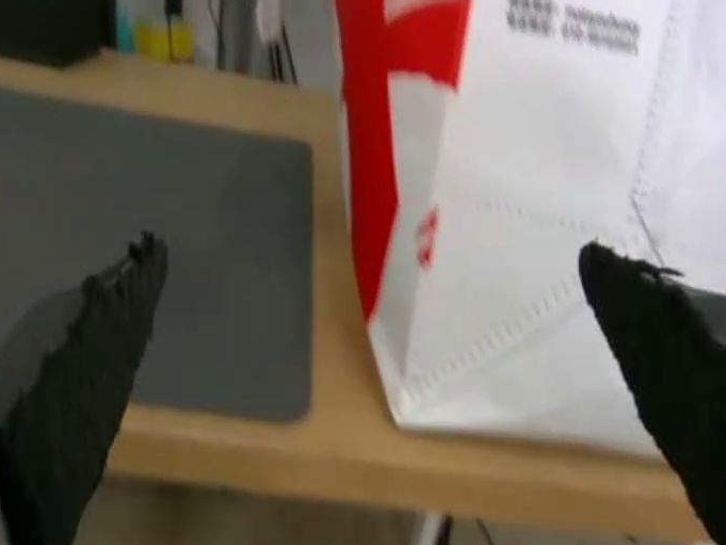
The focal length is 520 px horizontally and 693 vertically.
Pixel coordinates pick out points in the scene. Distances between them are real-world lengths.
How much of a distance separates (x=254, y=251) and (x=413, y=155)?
0.600 ft

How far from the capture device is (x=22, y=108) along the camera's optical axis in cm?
53.6

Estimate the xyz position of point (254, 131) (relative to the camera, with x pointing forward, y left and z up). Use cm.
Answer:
(62.0, 13.3, 12.8)

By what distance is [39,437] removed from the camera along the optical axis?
3.10 inches

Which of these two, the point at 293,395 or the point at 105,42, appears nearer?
the point at 293,395

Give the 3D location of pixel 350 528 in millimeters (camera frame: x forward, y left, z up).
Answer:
(1268, 34, -465)

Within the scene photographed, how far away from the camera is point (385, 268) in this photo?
0.868 ft

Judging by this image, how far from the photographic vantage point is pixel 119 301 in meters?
0.104

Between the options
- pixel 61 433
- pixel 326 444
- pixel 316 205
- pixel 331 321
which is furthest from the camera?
pixel 316 205

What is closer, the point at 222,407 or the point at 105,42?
the point at 222,407

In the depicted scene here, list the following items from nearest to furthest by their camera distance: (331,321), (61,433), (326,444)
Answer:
(61,433)
(326,444)
(331,321)

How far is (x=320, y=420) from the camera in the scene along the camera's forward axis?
27.0 centimetres

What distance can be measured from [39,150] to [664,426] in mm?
520

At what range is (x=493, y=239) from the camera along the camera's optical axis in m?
0.240

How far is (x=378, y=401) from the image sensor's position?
28.7 centimetres

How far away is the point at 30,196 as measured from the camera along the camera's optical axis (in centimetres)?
40.3

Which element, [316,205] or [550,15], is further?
[316,205]

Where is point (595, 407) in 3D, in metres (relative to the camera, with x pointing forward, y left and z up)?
(0.262, -0.114, -0.050)

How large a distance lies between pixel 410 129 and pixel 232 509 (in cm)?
115.0

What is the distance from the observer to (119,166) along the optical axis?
472 millimetres

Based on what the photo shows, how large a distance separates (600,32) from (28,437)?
0.227m

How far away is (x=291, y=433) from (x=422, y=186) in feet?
0.368

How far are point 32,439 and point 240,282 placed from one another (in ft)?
0.921
